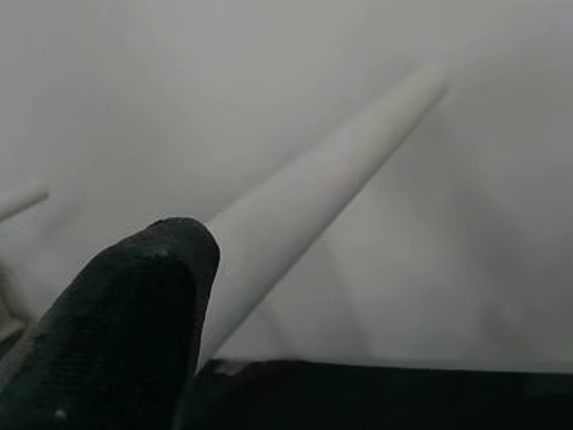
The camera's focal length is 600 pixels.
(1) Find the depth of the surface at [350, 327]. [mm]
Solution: Somewhere near 825 millimetres.
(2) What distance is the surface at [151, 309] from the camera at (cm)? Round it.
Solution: 8 centimetres or so.
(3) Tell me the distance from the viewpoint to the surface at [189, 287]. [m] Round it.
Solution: The surface at [189, 287] sits about 0.08 metres away.
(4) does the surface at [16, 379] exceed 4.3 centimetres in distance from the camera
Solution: Yep
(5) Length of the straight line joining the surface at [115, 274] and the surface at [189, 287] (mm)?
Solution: Somewhere around 10 millimetres.
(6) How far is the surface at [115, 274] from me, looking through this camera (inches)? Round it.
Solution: The depth is 3 inches.
